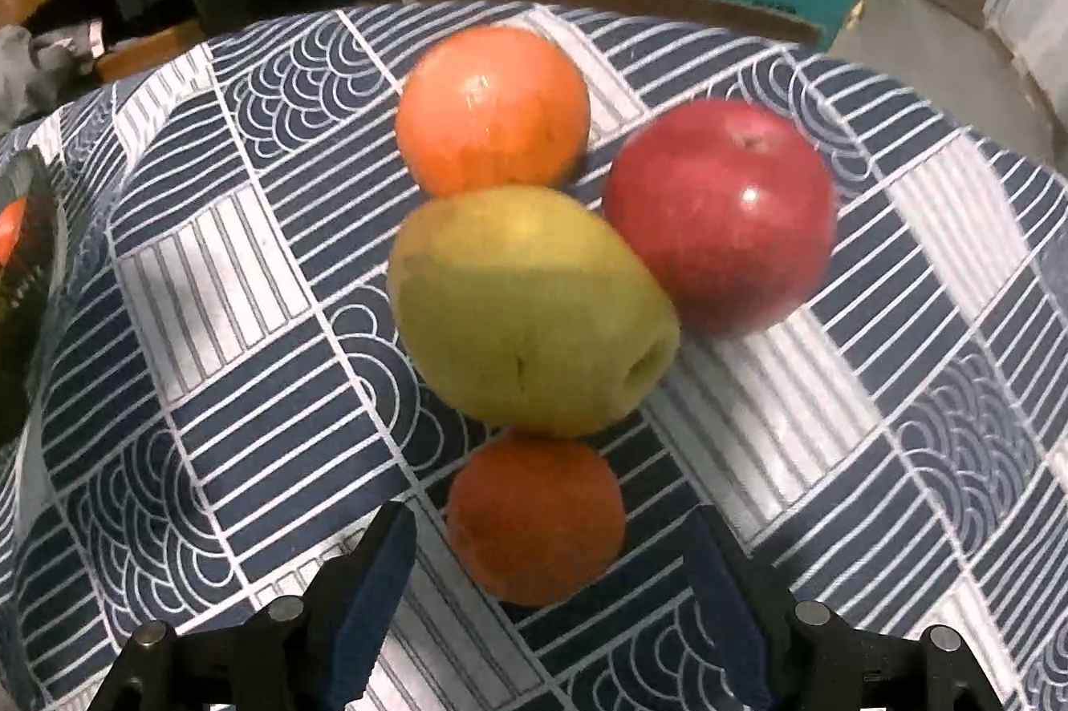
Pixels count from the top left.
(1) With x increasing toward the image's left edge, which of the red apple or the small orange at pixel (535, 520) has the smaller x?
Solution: the red apple
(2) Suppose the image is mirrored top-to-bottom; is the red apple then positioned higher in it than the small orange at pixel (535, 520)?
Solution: no
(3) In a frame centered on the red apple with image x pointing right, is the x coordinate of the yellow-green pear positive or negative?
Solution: negative
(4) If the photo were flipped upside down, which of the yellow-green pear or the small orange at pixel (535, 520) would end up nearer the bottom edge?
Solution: the yellow-green pear
